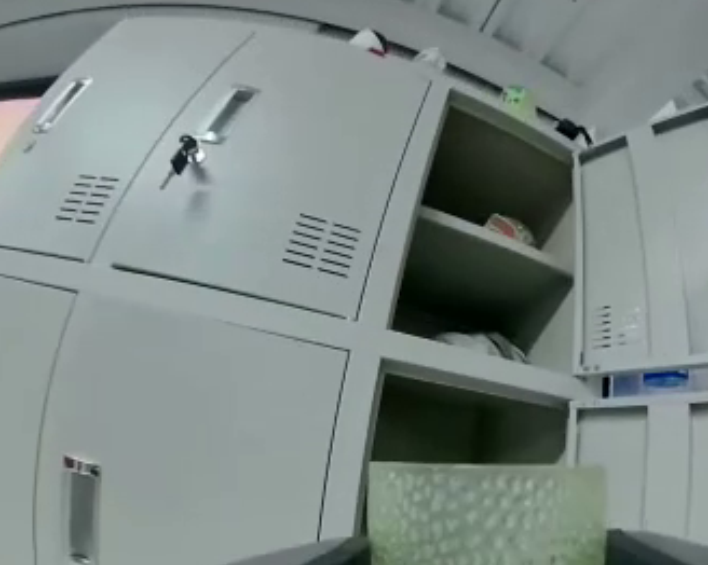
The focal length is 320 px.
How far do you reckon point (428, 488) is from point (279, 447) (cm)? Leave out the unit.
24.0
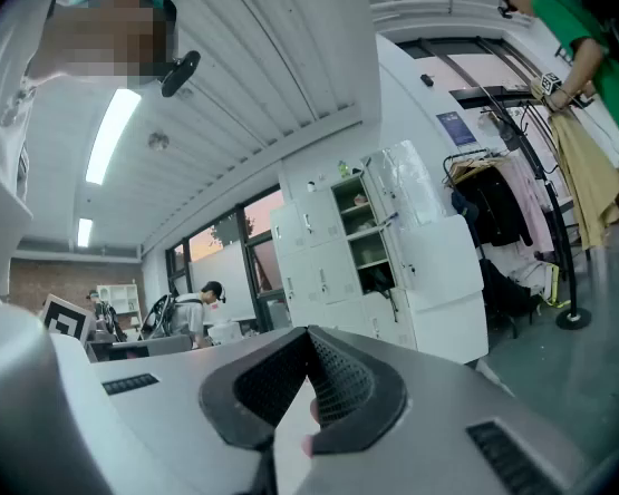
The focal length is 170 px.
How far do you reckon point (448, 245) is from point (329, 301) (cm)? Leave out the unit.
87.8
